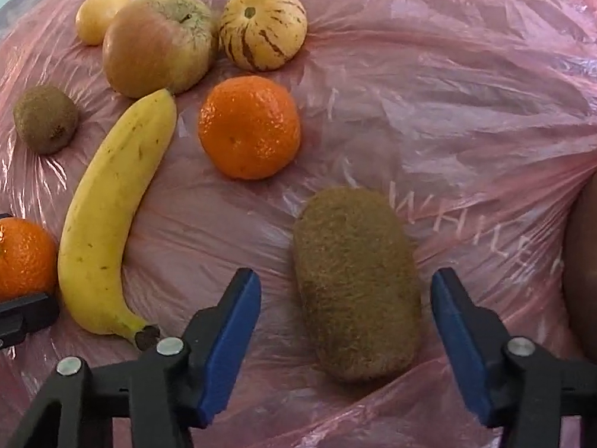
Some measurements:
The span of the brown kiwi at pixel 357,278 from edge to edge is 0.041 metres.
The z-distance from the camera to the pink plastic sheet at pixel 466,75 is 0.176 metres.
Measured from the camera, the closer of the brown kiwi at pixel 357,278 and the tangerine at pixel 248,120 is the brown kiwi.
